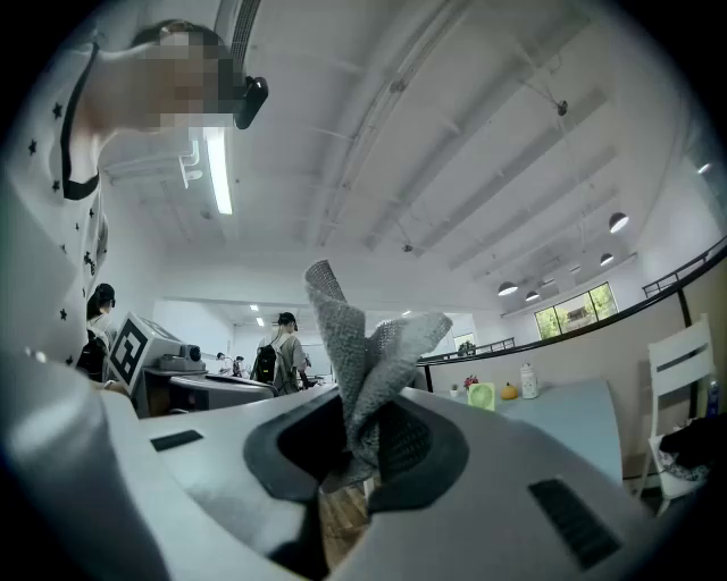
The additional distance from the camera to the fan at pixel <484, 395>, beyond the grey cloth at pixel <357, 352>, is fifty-five centimetres.
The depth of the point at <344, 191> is two hundred nineteen centimetres.
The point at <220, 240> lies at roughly two hundred fifty-nine centimetres from the camera.
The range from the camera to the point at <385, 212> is two hundred ninety-nine centimetres.
